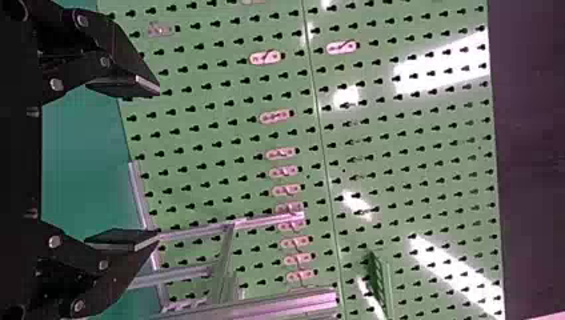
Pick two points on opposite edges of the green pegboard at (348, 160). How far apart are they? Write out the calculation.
Physical size ≈ 98.8 cm
Edge pixels: (139, 160), (495, 160)
Apparent size = 495 − 139 = 356 px
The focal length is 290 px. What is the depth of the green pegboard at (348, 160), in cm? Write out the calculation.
Depth = focal length × physical size ÷ apparent size = 290 × 98.8 ÷ 356 = 80.5 cm
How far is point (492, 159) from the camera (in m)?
0.821
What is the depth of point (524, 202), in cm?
139.4
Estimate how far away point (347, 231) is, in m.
0.813
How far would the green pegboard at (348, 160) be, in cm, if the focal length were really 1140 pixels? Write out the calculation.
Depth = focal length × physical size ÷ apparent size = 1140 × 98.8 ÷ 356 = 316.4 cm
